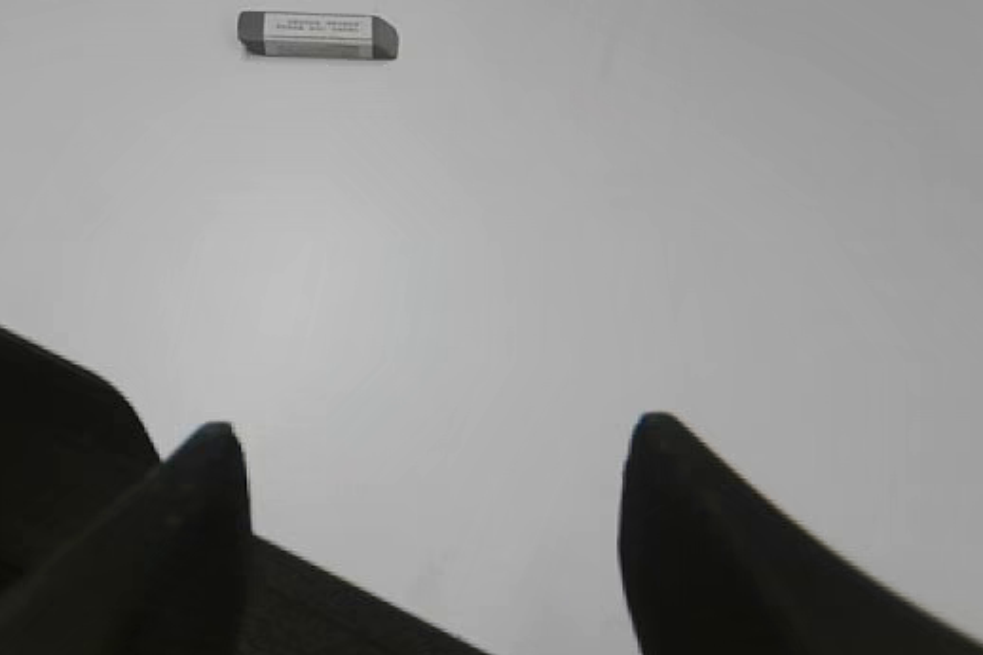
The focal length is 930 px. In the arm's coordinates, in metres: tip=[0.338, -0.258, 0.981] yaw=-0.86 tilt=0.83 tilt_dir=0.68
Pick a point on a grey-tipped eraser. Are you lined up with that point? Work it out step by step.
Grey-tipped eraser: pixel (268, 33)
Spot straight below the gripper: (413, 616)
Gap right in the image ≈ -0.058 m
Gap up in the image ≈ 0.222 m
Image right, in the arm's axes = (cos(yaw), sin(yaw)) = (cos(-0.86), sin(-0.86)) = (0.652, -0.758)
Image up, in the arm's axes = (-sin(yaw), cos(yaw)) = (0.758, 0.652)
Move = gap right × image right + gap up × image up = -0.058 × (0.652, -0.758) + 0.222 × (0.758, 0.652) = (0.130, 0.189) m
New position = tip + move = (0.338, -0.258) + (0.130, 0.189) = (0.468, -0.069) m
Distance to move = √(0.130² + 0.189²) = 0.229 m
Lined up (within 0.02 m)? 0.229 ≥ 0.02, so no
